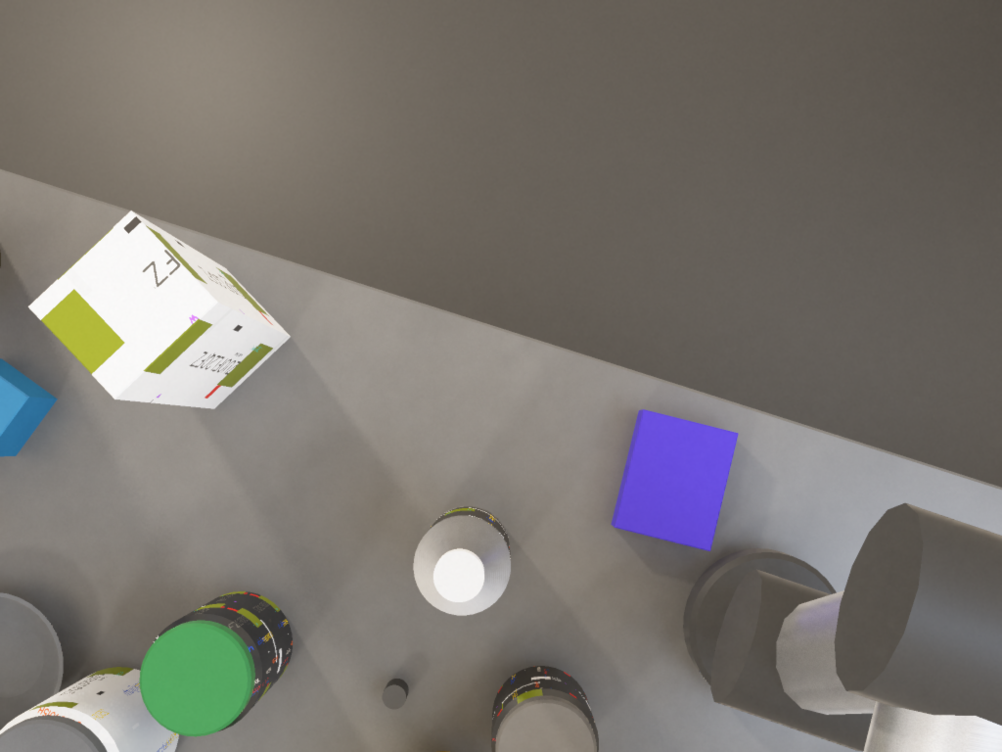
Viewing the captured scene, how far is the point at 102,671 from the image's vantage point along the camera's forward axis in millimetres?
812

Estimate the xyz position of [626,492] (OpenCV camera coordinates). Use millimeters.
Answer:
(91, 84, 806)

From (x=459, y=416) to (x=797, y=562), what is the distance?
0.27 metres

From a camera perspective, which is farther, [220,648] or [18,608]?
[18,608]

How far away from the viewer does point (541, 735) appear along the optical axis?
72.6 centimetres

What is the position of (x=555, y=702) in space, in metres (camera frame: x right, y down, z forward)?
(0.035, 0.213, 0.728)

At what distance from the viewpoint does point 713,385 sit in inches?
65.12

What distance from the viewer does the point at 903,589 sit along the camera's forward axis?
1.521ft

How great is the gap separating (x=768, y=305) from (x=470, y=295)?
0.44 meters

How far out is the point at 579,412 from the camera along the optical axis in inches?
33.01

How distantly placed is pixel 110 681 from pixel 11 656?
10.2cm

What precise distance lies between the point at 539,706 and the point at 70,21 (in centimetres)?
139.1

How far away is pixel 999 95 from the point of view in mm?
1677

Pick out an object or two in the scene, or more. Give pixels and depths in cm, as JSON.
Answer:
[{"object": "cap", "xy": [395, 693], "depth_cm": 80.5}, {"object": "box", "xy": [674, 480], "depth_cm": 80.7}]

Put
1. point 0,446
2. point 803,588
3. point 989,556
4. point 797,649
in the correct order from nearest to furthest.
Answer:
point 989,556 → point 797,649 → point 803,588 → point 0,446

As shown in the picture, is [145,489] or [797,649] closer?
[797,649]

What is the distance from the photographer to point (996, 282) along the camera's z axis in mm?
1662

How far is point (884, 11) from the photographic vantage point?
168.4 cm
